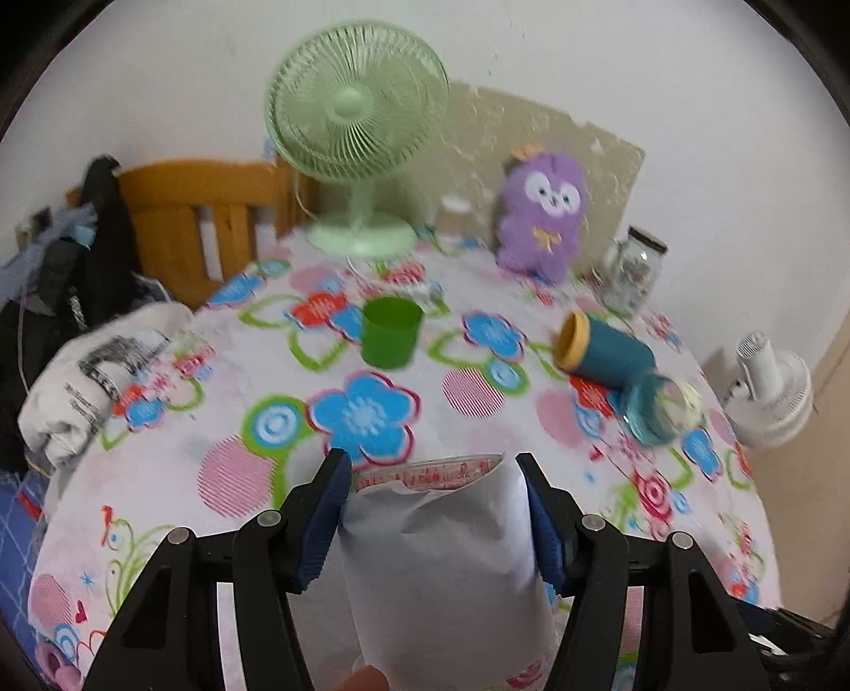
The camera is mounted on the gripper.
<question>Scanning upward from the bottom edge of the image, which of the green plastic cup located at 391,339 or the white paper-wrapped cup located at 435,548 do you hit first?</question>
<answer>The white paper-wrapped cup</answer>
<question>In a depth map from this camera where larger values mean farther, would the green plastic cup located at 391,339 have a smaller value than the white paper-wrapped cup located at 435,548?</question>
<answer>No</answer>
